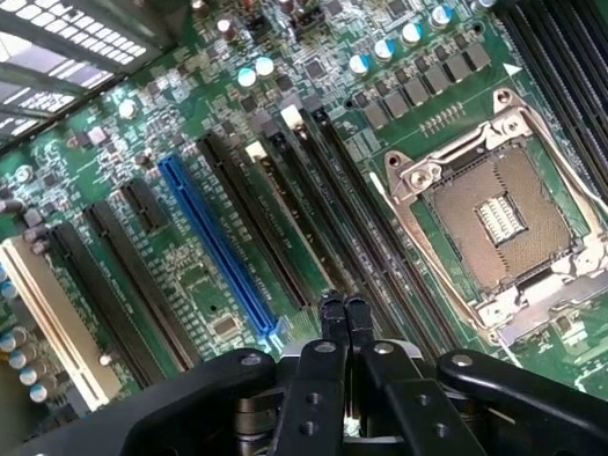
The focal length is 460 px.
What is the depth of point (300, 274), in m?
0.210
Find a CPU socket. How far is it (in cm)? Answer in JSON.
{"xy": [496, 213], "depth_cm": 20.5}
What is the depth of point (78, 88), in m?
0.196
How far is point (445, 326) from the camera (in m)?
0.205
